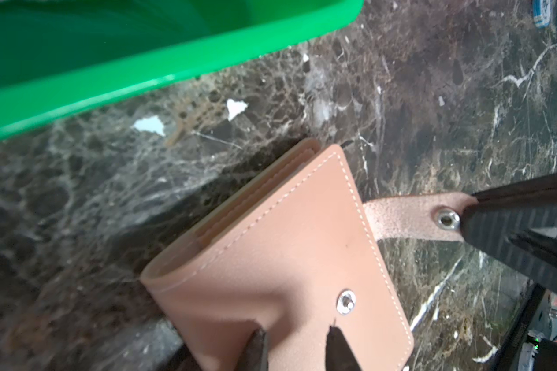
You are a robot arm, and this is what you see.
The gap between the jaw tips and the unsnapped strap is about 71 mm.
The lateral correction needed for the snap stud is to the right.
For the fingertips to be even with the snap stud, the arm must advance 20 mm.
